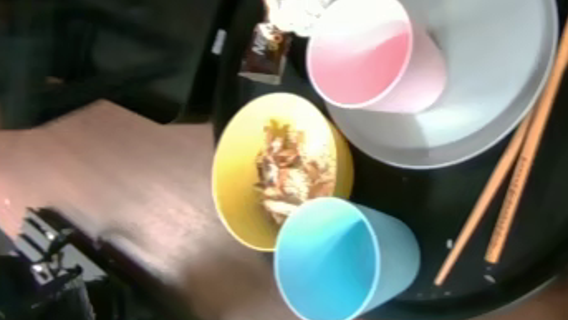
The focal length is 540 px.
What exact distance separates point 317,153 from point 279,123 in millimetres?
41

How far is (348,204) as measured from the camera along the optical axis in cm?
33.1

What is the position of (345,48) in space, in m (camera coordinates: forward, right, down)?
(0.360, 0.043, -0.076)

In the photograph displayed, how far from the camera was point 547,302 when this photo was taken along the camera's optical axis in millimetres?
335

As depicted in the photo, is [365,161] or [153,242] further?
[153,242]

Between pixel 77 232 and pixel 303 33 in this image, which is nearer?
pixel 303 33

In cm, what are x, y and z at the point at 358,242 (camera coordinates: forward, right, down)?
(39.6, 5.6, 6.0)

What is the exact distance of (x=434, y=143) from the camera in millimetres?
388

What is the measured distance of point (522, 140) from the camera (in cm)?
34.5

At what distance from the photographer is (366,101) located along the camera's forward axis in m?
0.327

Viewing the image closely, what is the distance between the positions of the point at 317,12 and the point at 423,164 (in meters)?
0.153

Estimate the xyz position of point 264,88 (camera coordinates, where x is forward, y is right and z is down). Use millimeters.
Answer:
(498, -17, -66)

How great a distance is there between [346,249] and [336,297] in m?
0.042

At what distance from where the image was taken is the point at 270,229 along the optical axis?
437 millimetres

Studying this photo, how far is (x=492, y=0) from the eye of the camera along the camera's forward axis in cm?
36.9

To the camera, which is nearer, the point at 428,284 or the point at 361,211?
the point at 361,211

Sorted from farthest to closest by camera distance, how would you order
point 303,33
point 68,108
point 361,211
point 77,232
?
point 77,232
point 303,33
point 361,211
point 68,108

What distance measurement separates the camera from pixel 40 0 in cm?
22.0

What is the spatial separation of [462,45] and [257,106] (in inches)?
6.66

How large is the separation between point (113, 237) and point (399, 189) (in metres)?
0.341

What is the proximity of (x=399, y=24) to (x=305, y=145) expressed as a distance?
0.470 feet

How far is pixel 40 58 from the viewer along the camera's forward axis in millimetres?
225

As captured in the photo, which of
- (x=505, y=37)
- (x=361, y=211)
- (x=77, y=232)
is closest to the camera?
(x=361, y=211)
